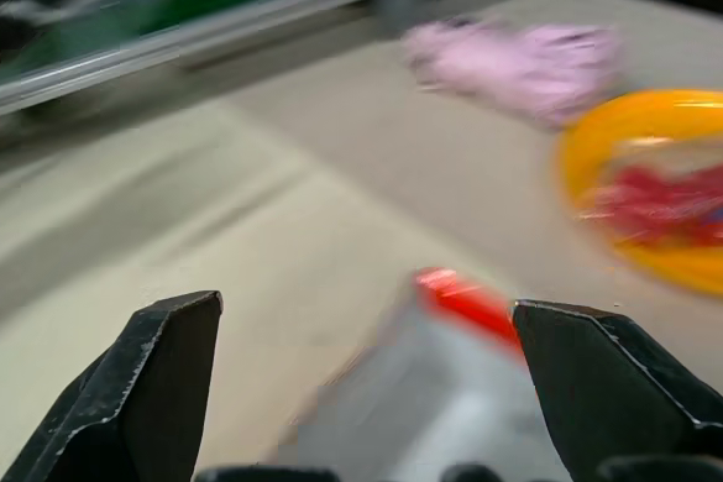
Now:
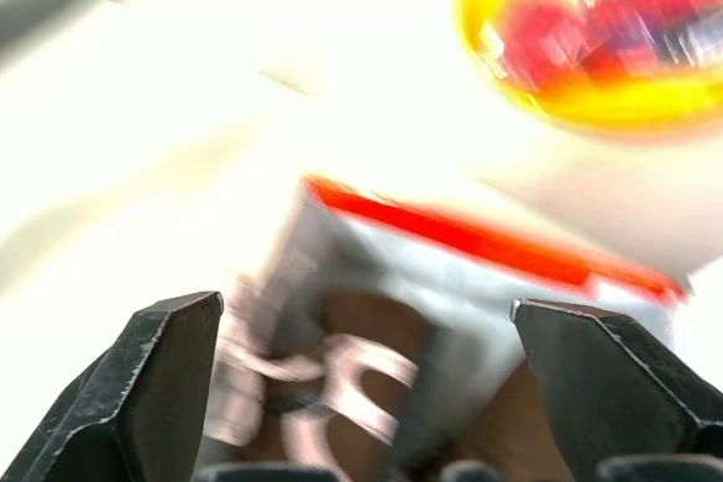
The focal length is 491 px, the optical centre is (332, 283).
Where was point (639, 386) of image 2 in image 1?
on the gripper
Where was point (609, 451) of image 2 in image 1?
on the gripper
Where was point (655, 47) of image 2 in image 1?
out of view
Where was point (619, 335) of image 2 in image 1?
on the gripper
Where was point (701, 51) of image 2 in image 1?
out of view
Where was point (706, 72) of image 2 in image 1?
out of view
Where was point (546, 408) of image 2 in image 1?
on the gripper
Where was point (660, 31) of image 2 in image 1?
out of view
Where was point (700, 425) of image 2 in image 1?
on the gripper
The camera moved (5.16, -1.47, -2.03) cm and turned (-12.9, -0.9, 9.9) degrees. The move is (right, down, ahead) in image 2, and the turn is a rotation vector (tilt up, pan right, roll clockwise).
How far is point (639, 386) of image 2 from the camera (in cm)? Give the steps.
Same point in image 1: it moves with the camera, so can't triangulate
Estimated depth ≈ 6.6 cm
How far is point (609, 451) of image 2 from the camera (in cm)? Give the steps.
Same point in image 1: it moves with the camera, so can't triangulate
Estimated depth ≈ 7.2 cm
